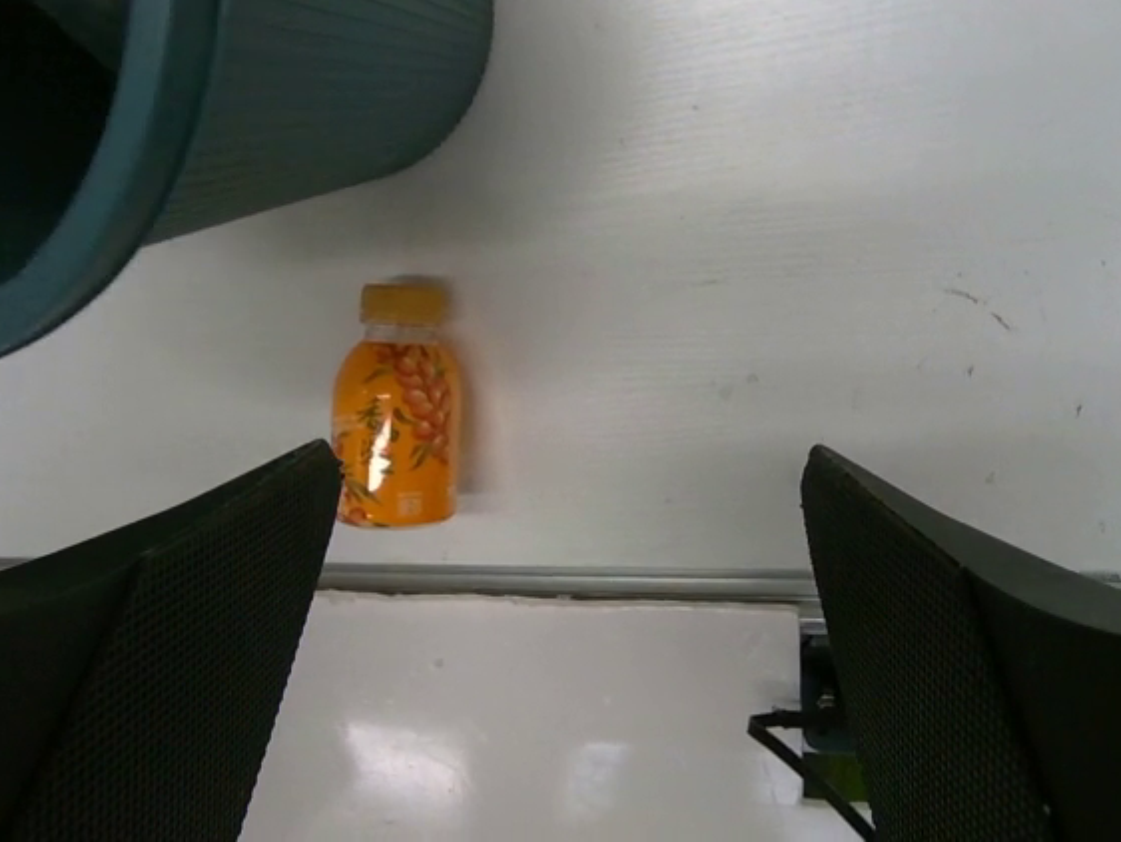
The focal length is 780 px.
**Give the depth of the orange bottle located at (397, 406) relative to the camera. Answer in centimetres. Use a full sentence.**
Relative to the camera, the orange bottle located at (397, 406) sits at a depth of 37.1 cm.

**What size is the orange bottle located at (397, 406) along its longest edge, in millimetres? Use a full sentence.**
In the real world, the longest dimension of the orange bottle located at (397, 406) is about 120 mm.

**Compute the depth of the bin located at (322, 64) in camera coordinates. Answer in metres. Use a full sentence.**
Along the camera's viewing axis, the bin located at (322, 64) is 0.209 m out.

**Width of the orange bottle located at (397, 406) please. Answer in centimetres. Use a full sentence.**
The estimated width of the orange bottle located at (397, 406) is 6.5 cm.

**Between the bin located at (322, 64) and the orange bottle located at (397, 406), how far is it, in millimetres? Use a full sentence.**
The Euclidean distance from the orange bottle located at (397, 406) to the bin located at (322, 64) measures 190 mm.

